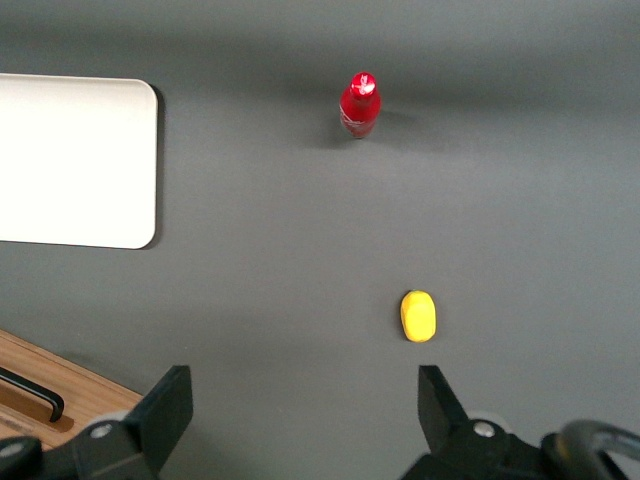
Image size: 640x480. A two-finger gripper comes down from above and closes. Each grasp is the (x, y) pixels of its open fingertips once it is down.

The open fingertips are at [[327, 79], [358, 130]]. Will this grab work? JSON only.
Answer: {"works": false, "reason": "misses"}

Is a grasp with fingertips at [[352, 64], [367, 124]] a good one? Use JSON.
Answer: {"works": true}

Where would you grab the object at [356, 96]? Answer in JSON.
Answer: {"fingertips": [[337, 95], [384, 104]]}

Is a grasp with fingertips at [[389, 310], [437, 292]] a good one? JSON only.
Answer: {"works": true}

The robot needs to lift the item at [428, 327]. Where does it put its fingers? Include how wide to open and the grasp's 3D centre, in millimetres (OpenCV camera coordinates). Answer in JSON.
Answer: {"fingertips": [[394, 315], [437, 312]], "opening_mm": 69, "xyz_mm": [144, 116, 609]}

